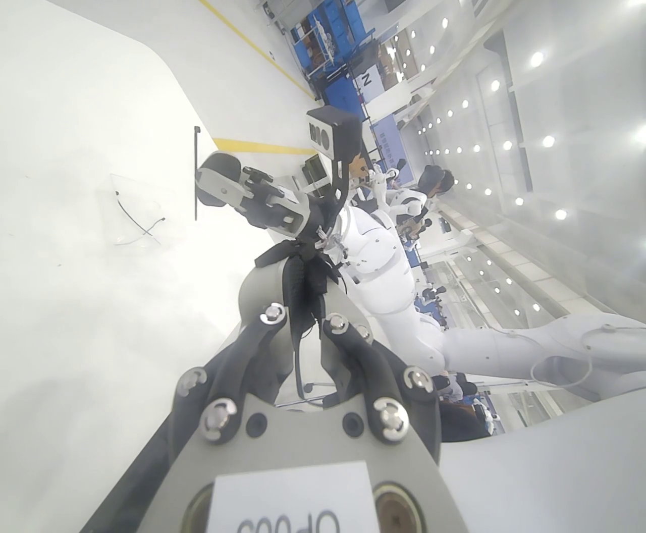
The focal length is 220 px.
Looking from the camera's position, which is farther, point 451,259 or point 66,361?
point 451,259

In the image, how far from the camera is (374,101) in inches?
220.25

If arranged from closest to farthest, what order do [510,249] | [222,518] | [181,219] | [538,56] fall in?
[222,518] → [181,219] → [538,56] → [510,249]

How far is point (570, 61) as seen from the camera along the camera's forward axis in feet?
11.118

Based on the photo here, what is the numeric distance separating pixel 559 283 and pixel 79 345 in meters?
6.762

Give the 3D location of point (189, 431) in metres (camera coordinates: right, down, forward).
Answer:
(-0.035, 0.048, 0.065)

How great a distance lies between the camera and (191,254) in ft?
1.406

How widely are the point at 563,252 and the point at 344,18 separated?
244.23 inches

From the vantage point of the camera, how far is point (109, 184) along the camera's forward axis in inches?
13.47

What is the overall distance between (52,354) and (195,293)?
187 mm

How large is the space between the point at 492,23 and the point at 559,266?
15.423 ft

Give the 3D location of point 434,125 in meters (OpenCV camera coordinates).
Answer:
(3.297, -3.699, 5.981)

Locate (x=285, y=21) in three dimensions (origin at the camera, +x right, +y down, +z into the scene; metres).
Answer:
(-0.473, -4.642, 4.297)

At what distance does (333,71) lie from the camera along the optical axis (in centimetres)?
513.6

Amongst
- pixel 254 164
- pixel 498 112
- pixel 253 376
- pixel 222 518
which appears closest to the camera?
pixel 222 518

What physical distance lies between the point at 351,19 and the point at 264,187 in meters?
6.279

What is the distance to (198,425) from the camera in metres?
0.066

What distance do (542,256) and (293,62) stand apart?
262.06 inches

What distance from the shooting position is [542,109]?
3949 millimetres

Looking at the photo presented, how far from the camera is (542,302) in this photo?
14.897ft

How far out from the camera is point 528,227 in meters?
4.926

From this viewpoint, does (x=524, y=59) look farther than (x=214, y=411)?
Yes

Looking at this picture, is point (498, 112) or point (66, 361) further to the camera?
point (498, 112)
